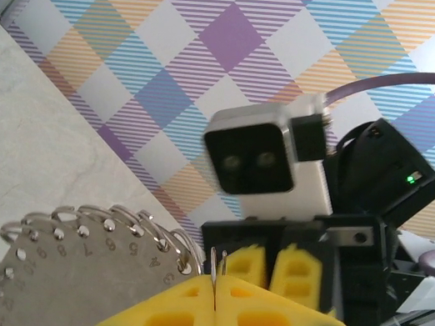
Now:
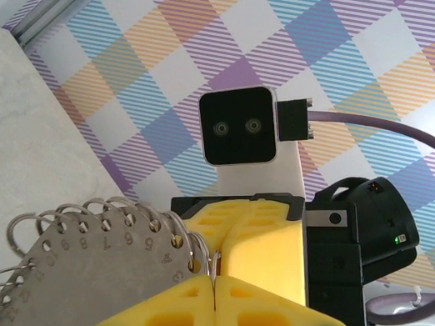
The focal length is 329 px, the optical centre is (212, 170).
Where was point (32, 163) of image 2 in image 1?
[25, 140]
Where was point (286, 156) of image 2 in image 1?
moved
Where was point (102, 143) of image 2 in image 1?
[97, 113]
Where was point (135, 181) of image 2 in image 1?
[135, 148]
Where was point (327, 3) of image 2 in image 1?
out of view
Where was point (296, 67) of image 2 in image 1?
[291, 8]
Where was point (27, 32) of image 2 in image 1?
[0, 1]
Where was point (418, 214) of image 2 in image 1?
[431, 154]
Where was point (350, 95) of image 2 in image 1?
[352, 34]
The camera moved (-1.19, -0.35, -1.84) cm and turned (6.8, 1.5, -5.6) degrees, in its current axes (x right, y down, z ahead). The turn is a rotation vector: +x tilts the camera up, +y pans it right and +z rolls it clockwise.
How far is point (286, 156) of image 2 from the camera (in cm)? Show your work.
In image 1: it moved, so can't triangulate
Estimated depth ≈ 18.6 cm
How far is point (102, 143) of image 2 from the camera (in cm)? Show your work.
In image 1: (97, 113)
Lens distortion: small
Corrected for the turn = (97, 113) rotated by (-6.8, -1.5, 5.6) degrees = (93, 141)
Parallax in x = 93 − 102 = -9 px, too small to triangulate
Estimated depth ≈ 70.8 cm
